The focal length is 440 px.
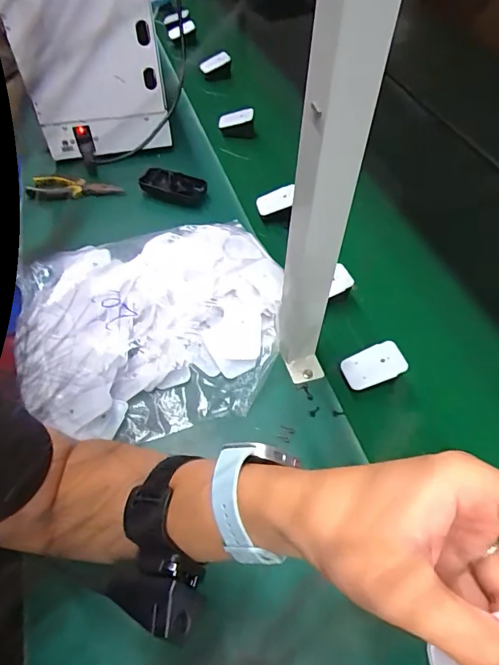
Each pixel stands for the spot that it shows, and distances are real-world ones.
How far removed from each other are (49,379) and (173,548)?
0.286 metres

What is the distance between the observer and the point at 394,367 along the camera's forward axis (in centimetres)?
49.8

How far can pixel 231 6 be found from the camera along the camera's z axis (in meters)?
1.110

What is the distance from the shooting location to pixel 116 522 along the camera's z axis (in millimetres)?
349

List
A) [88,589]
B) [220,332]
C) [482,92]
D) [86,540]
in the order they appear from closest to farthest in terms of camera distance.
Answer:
[86,540] → [88,589] → [220,332] → [482,92]

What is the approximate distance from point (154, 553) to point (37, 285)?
0.433 metres

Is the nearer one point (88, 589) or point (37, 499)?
point (37, 499)

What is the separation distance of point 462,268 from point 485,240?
0.198 feet

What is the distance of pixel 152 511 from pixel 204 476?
0.039m

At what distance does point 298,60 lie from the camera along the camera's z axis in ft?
3.876

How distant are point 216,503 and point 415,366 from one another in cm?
40.5

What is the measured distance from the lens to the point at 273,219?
694 millimetres

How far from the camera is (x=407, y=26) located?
1214 mm

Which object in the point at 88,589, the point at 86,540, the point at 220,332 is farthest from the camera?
the point at 220,332

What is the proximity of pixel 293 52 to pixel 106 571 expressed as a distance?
4.118 ft

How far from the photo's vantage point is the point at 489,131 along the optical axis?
4.186 feet

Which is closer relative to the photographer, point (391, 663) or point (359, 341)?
point (391, 663)

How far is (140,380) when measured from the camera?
1.675ft

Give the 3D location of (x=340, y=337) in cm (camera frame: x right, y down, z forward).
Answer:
(12.1, 0.7, 58.4)

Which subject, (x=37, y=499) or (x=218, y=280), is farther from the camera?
(x=218, y=280)

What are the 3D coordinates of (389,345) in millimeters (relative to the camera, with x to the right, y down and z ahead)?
(162, 15, 509)

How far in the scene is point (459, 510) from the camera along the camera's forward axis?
0.617 feet

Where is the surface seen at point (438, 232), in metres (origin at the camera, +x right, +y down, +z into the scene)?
(0.350, -0.186, 0.813)
